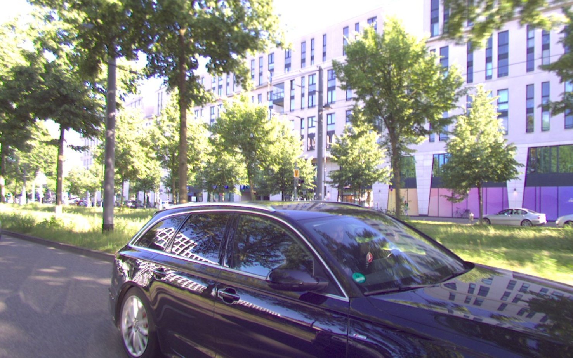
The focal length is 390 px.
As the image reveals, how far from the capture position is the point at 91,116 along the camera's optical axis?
52.5 feet

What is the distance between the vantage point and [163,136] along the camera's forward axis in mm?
31241

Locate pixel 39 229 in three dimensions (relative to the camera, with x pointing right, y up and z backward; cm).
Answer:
(-879, -178, -1441)

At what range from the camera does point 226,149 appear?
26.4 meters

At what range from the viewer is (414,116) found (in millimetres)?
17708

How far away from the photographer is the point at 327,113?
50962mm

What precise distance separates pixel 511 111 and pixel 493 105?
517 inches

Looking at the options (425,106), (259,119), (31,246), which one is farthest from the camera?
(259,119)

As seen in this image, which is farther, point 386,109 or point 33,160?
point 33,160

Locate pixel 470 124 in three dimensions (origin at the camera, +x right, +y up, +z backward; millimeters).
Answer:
(12960, 3747, -26525)

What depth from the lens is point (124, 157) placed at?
36.0 metres

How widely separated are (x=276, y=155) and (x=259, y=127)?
214 cm

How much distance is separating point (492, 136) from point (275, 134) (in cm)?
1457

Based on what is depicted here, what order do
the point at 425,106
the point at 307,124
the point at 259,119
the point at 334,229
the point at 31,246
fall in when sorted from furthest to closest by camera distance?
the point at 307,124
the point at 259,119
the point at 425,106
the point at 31,246
the point at 334,229

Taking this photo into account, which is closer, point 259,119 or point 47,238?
point 47,238

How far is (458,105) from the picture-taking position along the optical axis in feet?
56.2

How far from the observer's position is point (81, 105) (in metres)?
15.3

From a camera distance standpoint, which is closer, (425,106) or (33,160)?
(425,106)

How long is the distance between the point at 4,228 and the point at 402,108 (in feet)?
59.0

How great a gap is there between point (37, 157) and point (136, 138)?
93.8 ft

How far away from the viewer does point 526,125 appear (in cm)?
3590

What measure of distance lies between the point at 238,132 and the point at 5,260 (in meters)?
15.9

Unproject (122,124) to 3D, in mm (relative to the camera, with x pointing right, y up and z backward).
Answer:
(-15326, 4960, -37810)
